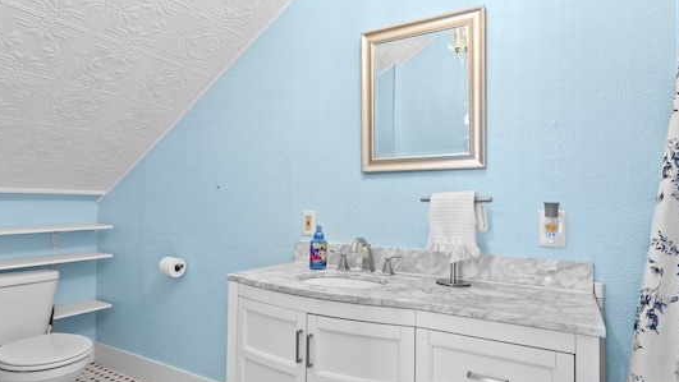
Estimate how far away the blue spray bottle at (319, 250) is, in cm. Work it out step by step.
Edge pixels: (319, 225), (317, 270)
Actual size: about 19.5 cm
Apparent size = sqrt((319 - 317)^2 + (270 - 225)^2) = 45 px
Focal length: about 410 px
Depth = focal length * actual size / apparent size = 410 * 19.5 / 45 = 177.7 cm
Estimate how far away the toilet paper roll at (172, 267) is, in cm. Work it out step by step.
Edge pixels: (158, 267), (186, 267)
Actual size: about 15.5 cm
Apparent size = 186 - 158 = 28 px
Depth = focal length * actual size / apparent size = 410 * 15.5 / 28 = 227.0 cm
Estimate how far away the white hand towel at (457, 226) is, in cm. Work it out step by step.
Edge pixels: (453, 191), (452, 263)
Actual size: about 25.7 cm
Apparent size = sqrt((453 - 452)^2 + (263 - 191)^2) = 72 px
Depth = focal length * actual size / apparent size = 410 * 25.7 / 72 = 146.3 cm
